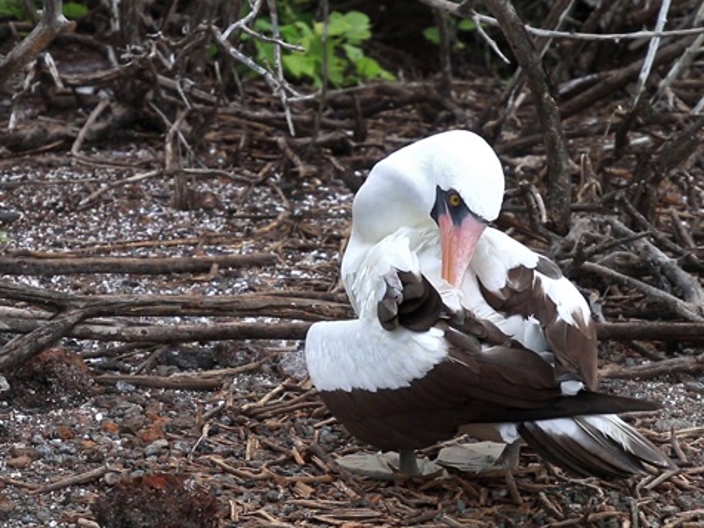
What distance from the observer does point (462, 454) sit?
25.2 feet

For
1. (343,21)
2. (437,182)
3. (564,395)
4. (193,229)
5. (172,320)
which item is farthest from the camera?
(343,21)

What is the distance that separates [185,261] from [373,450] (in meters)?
2.32

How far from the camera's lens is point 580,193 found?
1067 cm

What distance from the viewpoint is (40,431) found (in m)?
7.66

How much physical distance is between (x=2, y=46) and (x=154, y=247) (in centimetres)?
438

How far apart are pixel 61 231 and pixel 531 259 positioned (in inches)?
155

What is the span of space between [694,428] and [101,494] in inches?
79.3

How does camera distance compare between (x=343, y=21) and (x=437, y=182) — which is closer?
(x=437, y=182)

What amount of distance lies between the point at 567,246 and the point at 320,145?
334 cm

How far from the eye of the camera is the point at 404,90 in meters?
13.6

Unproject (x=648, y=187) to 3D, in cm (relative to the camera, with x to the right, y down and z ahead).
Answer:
(116, -30, 1047)

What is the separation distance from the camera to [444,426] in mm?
6733

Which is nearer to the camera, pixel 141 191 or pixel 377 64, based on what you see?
pixel 141 191

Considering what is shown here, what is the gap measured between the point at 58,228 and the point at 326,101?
2.51 meters

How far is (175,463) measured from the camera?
24.3ft

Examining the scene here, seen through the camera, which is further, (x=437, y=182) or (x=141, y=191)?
(x=141, y=191)

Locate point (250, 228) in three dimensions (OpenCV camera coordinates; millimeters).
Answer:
(-425, -149, 11215)

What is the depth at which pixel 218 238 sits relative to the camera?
1091 cm

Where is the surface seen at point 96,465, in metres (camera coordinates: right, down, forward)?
(-0.70, 0.55, 7.33)

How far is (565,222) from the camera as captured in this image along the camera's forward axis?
9.81m

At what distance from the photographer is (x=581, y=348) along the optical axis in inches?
271

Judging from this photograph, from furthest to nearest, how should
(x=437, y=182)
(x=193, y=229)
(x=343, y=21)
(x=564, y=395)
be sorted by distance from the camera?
(x=343, y=21) > (x=193, y=229) > (x=437, y=182) > (x=564, y=395)
